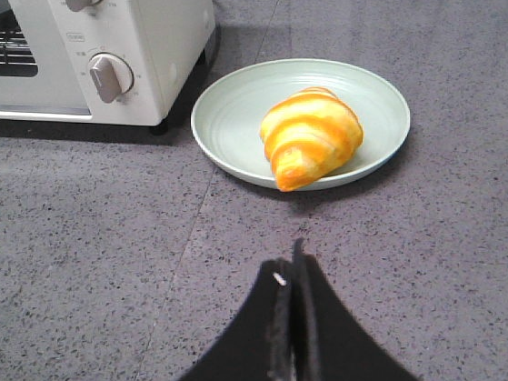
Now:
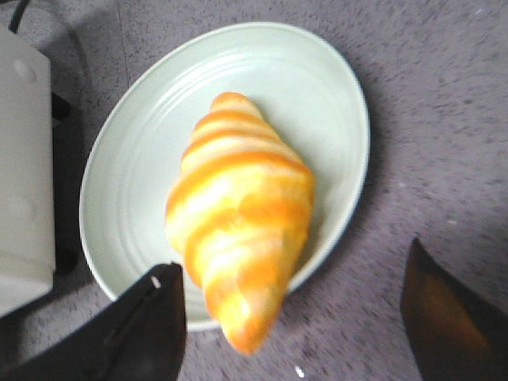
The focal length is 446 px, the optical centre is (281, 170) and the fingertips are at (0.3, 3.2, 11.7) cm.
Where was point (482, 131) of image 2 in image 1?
[466, 179]
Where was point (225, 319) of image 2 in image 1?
[284, 163]
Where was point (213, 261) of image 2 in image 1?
[293, 134]
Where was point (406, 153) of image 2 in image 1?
[416, 170]
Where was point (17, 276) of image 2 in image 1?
[155, 101]
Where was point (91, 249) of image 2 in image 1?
[195, 121]
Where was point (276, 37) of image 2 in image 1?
[370, 82]
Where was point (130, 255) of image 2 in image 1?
[212, 142]
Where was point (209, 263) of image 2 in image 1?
[290, 135]
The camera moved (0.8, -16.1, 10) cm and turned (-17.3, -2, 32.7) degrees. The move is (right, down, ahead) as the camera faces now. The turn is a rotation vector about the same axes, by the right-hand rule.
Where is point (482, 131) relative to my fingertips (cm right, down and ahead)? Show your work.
Same point in image 1: (466, 179)
Lens distortion: small
With the camera's turn undone = (466, 179) rotated by (17.3, 2, -32.7) degrees = (432, -71)
Parallax in y = -71 - 131 = -202 px
Pixels from centre = -71 - 170 = -241 px
Depth = (focal length * move down - pixels from centre * move ahead) / parallax = (446 * (-16.1) - (-241) * 10) / (-202) = (-7180.6 - (-2410)) / (-202) = -4770.6 / (-202) = 23.6 cm
Right of the camera: about 10.5 cm
Down from the camera: about -2.0 cm
From the fingertips = (right, down, depth) - fingertips = (10.5, -2.0, 23.6) - (0.3, 3.2, 11.7) = (10.2, -5.2, 11.9) cm
Between the fingers? no
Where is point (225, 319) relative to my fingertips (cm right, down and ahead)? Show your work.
Same point in image 1: (284, 163)
Lens distortion: small
With the camera's turn undone = (284, 163) rotated by (17.3, 2, -32.7) degrees = (256, 26)
Parallax in y = 26 - 319 = -293 px
Pixels from centre = 26 - 170 = -144 px
Depth = (focal length * move down - pixels from centre * move ahead) / parallax = (446 * (-16.1) - (-144) * 10) / (-293) = (-7180.6 - (-1440)) / (-293) = -5740.6 / (-293) = 19.6 cm
Right of the camera = (x - centre x) * depth / focal length = (225 - 281) * 19.6 / 446 = -2.5 cm
Down from the camera = (y - centre y) * depth / focal length = (319 - 170) * 19.6 / 446 = 6.5 cm
From the fingertips = (right, down, depth) - fingertips = (-2.5, 6.5, 19.6) - (0.3, 3.2, 11.7) = (-2.8, 3.3, 7.9) cm
Between the fingers? no
